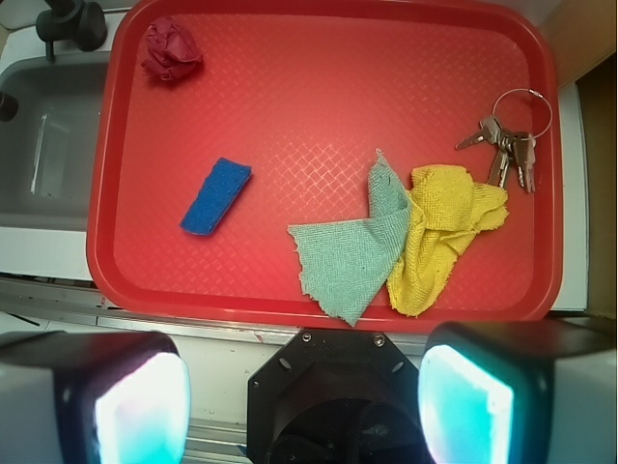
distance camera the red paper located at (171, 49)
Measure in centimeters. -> 25.1cm
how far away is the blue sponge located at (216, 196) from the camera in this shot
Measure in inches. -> 10.2in
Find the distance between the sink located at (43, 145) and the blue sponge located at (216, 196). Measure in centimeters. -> 20.5cm
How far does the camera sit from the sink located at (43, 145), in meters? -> 0.304m
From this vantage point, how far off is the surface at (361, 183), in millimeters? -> 275mm
